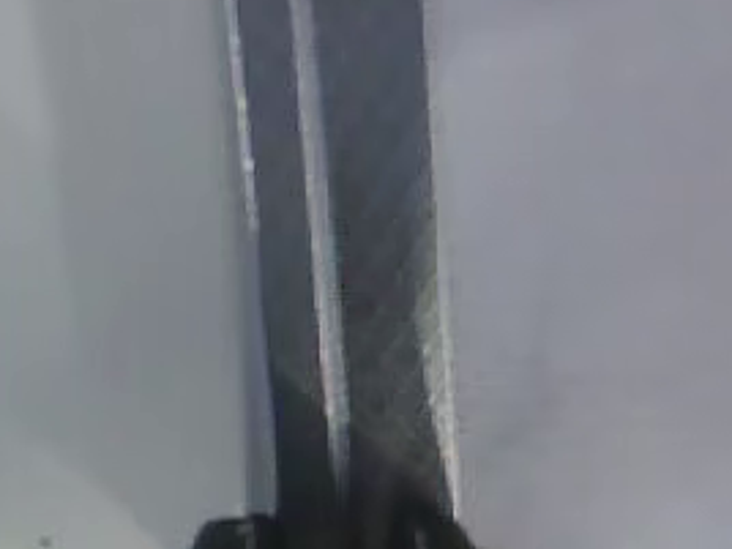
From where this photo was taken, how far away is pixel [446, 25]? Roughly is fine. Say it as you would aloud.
five inches
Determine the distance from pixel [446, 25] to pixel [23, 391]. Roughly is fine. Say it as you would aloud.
two inches
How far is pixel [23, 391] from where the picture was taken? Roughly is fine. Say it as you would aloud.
five inches
